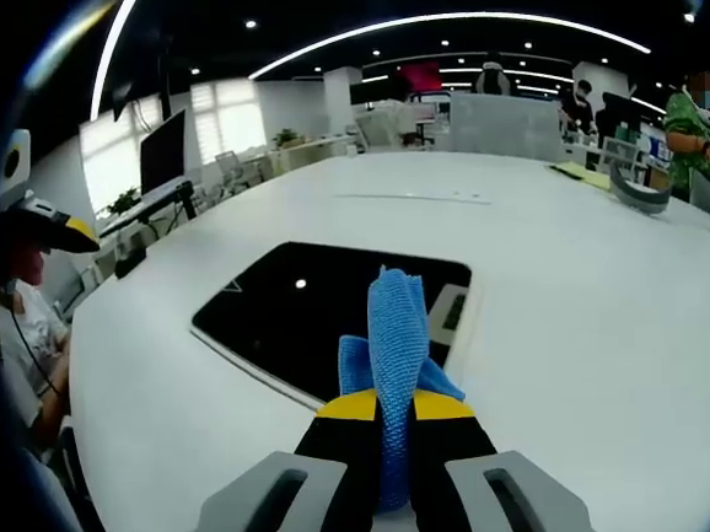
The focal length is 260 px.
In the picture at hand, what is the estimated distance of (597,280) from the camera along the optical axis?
0.536 feet

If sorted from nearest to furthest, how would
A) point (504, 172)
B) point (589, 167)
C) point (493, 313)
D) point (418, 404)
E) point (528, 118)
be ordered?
point (418, 404) → point (493, 313) → point (504, 172) → point (528, 118) → point (589, 167)

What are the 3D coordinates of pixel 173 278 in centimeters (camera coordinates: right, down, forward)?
(-27.6, 1.5, 32.3)

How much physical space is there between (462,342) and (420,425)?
9.3 cm

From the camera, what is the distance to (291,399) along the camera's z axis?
0.453 ft

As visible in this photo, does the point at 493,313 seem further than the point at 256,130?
No

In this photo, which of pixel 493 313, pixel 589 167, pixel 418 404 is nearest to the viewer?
pixel 418 404

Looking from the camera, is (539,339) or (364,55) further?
(364,55)

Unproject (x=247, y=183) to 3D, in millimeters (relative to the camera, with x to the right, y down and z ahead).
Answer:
(-1795, -1359, 3886)

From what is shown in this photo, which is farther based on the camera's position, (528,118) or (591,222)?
(528,118)

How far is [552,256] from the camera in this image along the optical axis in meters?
0.211

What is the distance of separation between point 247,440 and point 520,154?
107.7cm

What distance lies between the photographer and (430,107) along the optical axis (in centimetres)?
246.6

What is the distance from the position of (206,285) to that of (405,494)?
30.1cm

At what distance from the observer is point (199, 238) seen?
17.95 inches

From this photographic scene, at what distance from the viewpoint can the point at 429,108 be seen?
2.472 metres

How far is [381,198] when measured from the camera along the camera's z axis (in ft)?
1.431

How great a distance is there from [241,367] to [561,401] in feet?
0.684

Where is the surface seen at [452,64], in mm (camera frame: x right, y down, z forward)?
(2211, -5006, 4597)

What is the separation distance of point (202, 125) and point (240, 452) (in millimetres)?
5408

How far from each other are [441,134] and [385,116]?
103.0 cm

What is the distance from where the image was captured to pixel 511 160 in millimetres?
682

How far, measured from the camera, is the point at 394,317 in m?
0.116
